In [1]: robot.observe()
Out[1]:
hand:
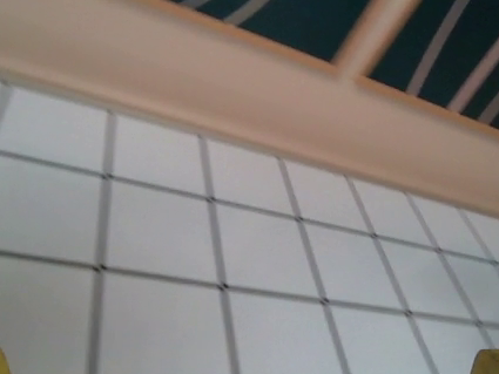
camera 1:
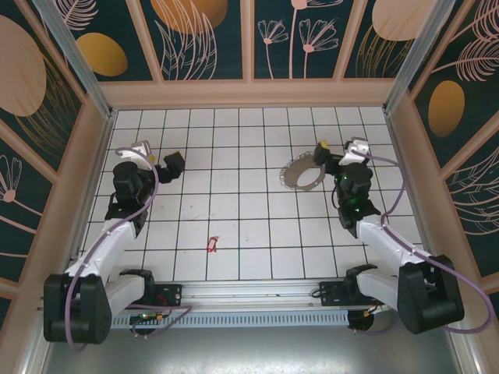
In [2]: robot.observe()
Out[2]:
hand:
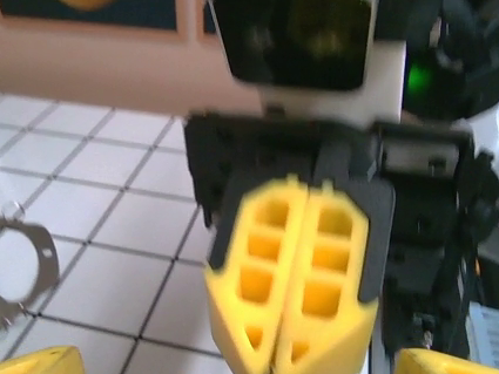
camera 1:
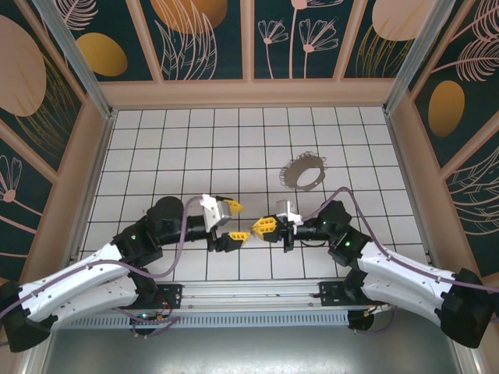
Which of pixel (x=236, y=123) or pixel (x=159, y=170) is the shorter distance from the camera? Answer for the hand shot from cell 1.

In the comparison between pixel (x=236, y=123) and pixel (x=159, y=170), the closer to the camera is pixel (x=159, y=170).

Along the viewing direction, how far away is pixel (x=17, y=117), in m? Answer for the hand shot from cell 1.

In camera coordinates, pixel (x=17, y=117) has a depth of 0.408 m.

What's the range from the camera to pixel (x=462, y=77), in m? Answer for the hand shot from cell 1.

From the look of it, pixel (x=462, y=77) is 0.575 m from the camera.

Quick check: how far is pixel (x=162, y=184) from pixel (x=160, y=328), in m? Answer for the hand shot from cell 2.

The vector from pixel (x=162, y=184) to pixel (x=160, y=328) has a length of 0.218 m.

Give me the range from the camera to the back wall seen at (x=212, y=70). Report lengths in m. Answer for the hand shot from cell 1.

The z-distance from the camera to the back wall seen at (x=212, y=70) is 0.511 m.

